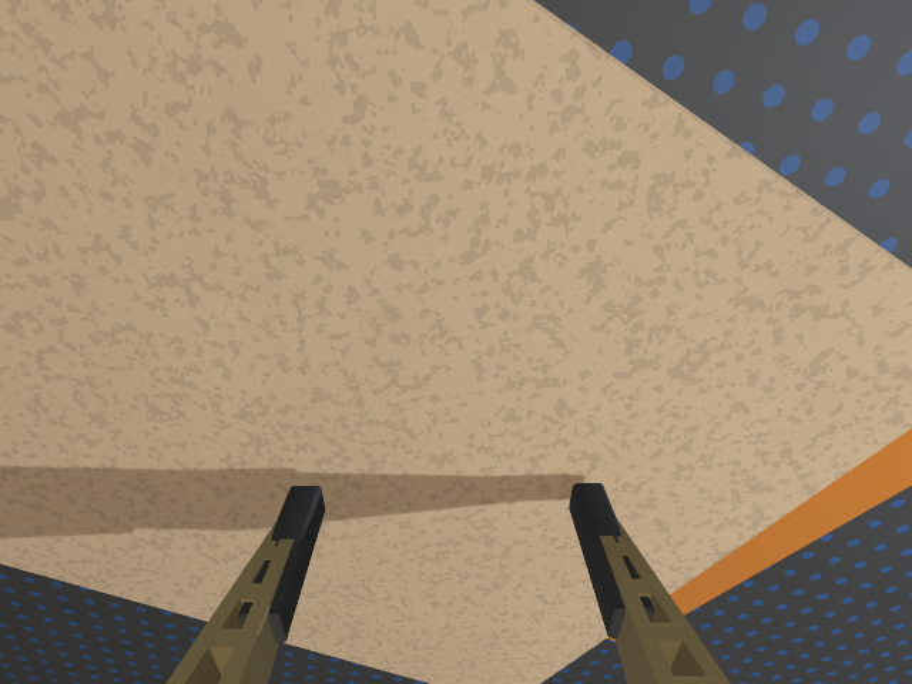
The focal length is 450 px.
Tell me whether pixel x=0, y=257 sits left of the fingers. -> Yes.
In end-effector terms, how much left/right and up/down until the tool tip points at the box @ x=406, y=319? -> Left: 0.009 m, up: 0.056 m.
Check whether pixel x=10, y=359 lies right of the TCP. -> No.
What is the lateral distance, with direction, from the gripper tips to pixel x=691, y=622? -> Right: 0.151 m.
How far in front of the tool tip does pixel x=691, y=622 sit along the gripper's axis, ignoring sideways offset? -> ~0.071 m.
